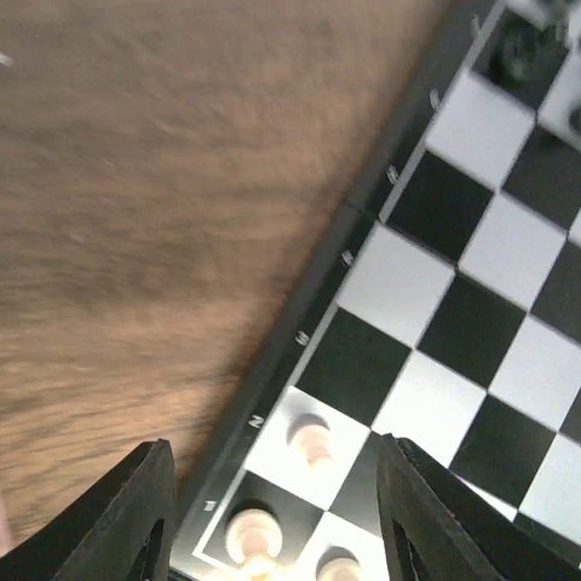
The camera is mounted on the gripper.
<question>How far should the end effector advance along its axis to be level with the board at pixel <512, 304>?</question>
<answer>8.1 centimetres.</answer>
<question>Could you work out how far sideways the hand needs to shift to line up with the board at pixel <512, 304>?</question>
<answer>Right 8.5 centimetres.</answer>
